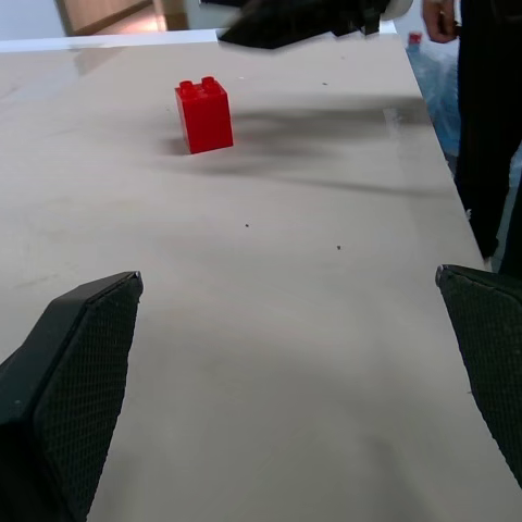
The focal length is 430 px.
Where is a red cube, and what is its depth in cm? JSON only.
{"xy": [202, 102], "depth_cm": 27.4}
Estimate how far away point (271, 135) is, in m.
0.31
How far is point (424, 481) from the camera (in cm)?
11.6
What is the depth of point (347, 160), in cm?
27.3
